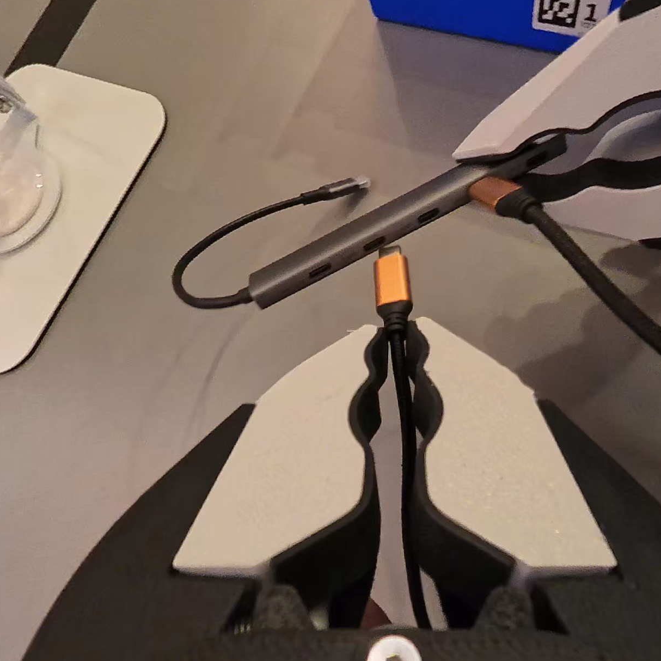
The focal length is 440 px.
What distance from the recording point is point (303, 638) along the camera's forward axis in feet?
0.16

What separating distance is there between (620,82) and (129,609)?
0.511 feet

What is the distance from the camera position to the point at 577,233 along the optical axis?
23.0 centimetres

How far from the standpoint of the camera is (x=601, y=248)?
0.22 metres

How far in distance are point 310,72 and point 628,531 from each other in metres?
0.34

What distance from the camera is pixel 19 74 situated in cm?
41.5

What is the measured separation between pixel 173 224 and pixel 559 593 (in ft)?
1.04

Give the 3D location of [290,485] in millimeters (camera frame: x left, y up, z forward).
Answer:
(6, -27, 75)

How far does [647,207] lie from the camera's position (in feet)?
0.41

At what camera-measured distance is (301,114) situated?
31.8 cm

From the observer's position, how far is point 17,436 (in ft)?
1.01

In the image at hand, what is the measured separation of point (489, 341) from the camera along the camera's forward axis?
22.7cm

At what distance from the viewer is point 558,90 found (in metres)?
0.12

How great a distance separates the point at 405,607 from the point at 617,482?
173 mm

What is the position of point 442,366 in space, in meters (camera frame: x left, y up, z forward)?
(-0.028, -0.009, 0.101)

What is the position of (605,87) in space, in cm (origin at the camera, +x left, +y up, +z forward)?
(-7.6, 6.6, 11.4)
